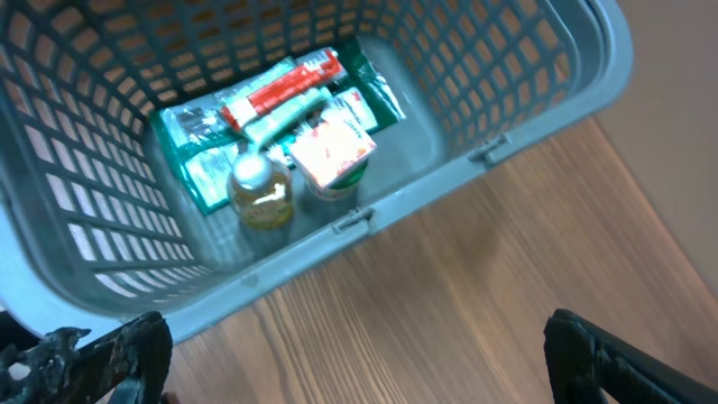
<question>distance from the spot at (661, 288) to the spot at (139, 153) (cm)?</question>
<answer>74.7 cm</answer>
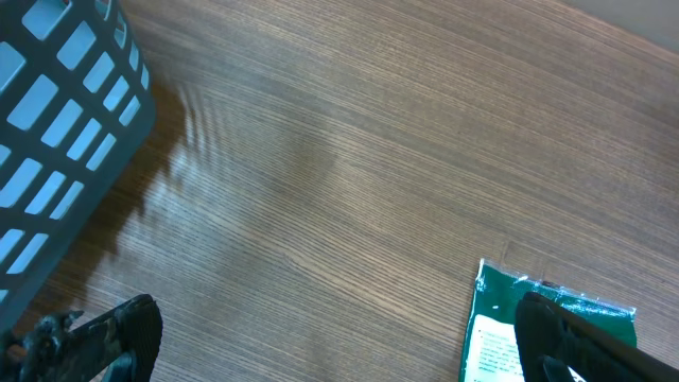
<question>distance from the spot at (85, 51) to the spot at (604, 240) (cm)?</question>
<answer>40.2 cm</answer>
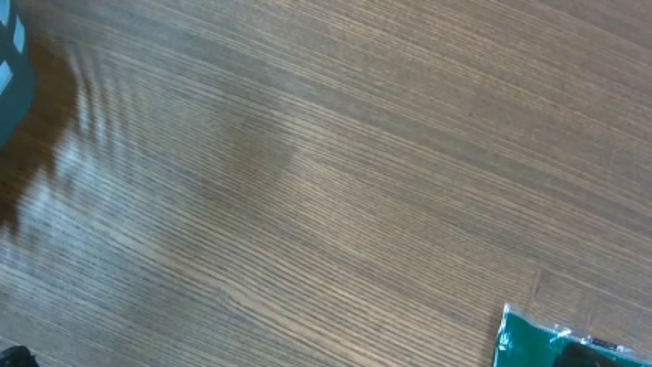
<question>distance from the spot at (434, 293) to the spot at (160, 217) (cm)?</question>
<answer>16.0 cm</answer>
